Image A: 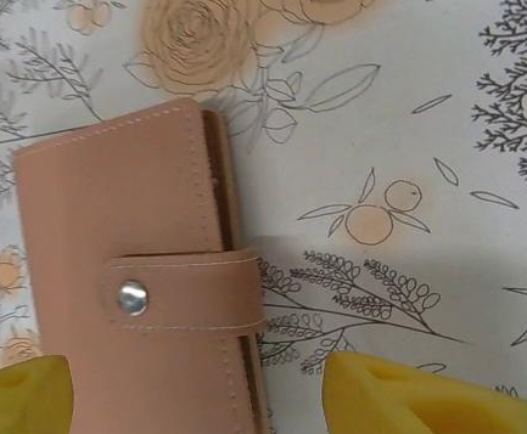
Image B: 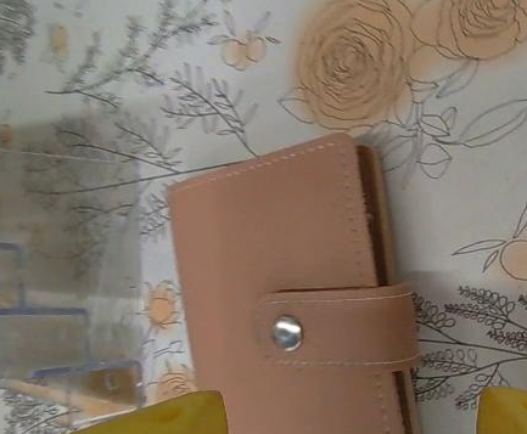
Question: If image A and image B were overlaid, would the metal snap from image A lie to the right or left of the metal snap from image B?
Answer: left

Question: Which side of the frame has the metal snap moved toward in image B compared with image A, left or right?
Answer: right

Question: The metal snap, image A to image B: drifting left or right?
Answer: right

